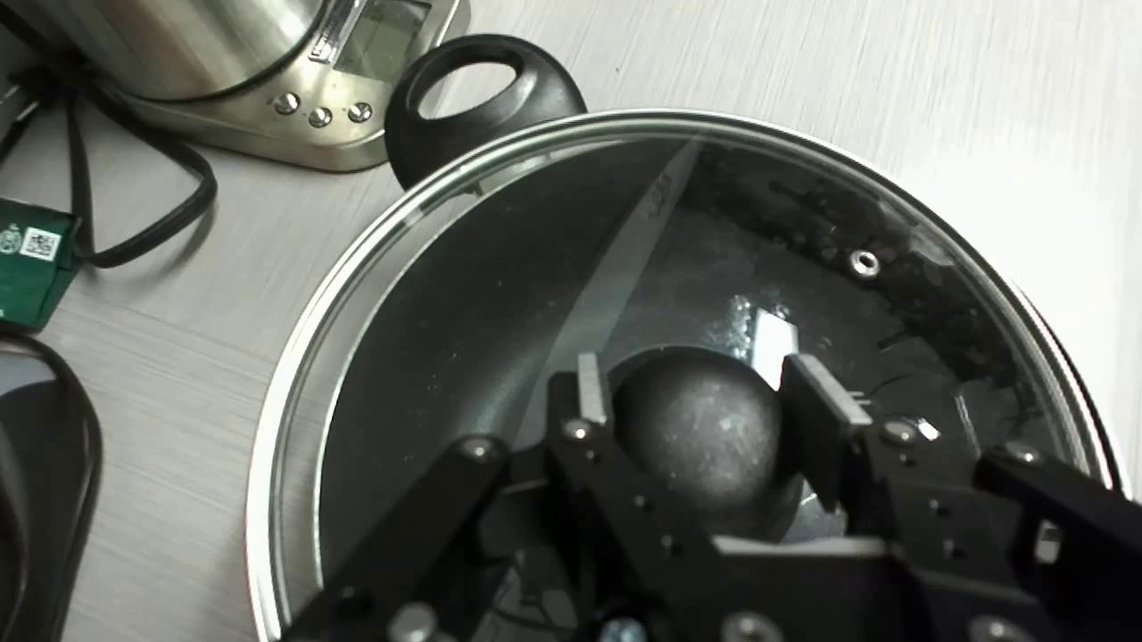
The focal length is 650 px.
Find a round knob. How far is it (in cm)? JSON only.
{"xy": [700, 437], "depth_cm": 15.3}
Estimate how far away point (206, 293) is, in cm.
38.0
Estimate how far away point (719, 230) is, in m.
0.226
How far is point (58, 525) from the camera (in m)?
0.309
